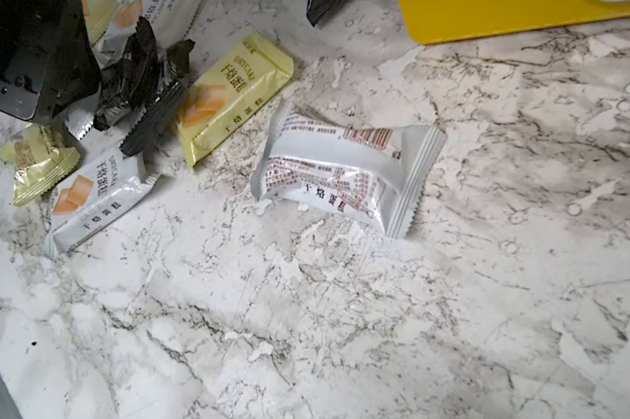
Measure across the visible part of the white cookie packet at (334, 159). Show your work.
Physical size: about 8.1 cm
Edges: (267, 140), (422, 184)
Size in pixels = sqrt((422 - 267)^2 + (184 - 140)^2) = 161 px
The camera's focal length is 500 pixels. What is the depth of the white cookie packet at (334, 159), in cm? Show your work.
Depth = focal length * physical size / size in pixels = 500 * 8.1 / 161 = 25.2 cm
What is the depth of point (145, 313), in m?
0.275
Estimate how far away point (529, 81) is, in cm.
23.0
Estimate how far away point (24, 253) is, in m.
0.352
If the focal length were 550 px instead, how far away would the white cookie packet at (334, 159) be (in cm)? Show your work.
Depth = focal length * physical size / size in pixels = 550 * 8.1 / 161 = 27.7 cm
